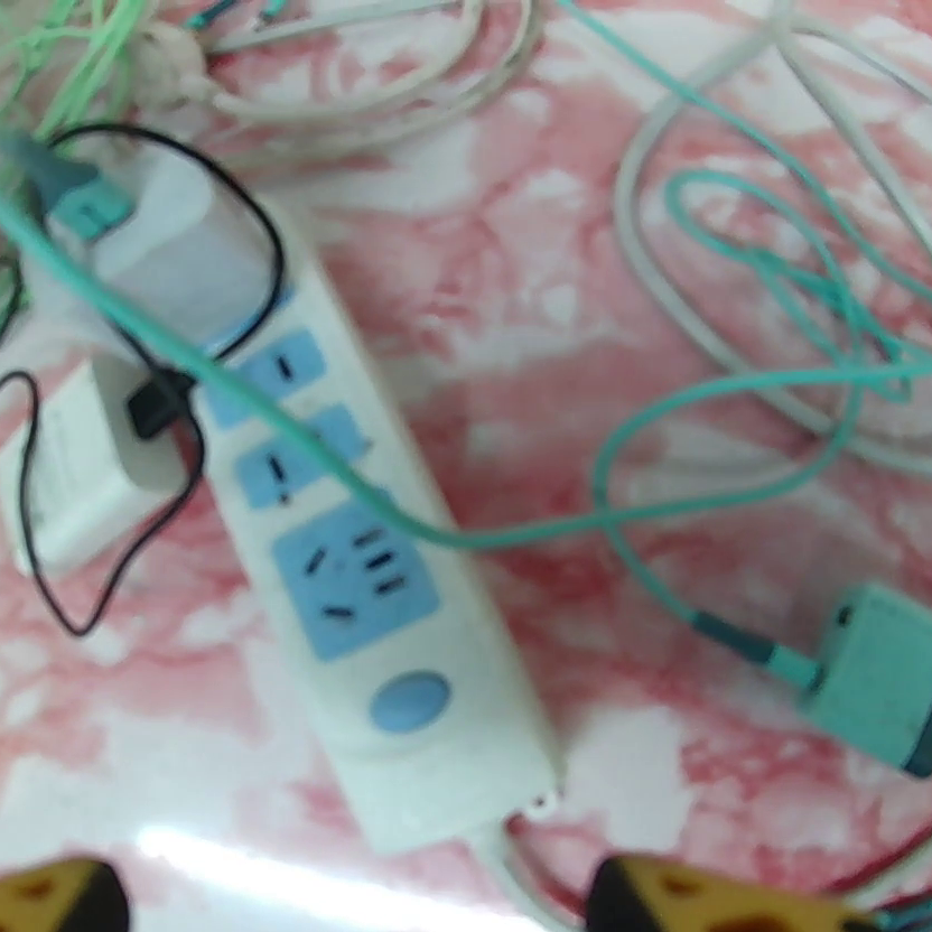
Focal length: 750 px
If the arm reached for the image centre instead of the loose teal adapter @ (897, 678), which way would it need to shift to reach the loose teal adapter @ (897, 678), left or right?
right

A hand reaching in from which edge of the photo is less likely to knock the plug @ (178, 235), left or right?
right

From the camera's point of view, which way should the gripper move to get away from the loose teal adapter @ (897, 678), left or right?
left

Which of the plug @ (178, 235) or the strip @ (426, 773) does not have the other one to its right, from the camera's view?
the strip

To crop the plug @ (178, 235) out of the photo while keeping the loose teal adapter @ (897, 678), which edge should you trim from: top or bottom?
top

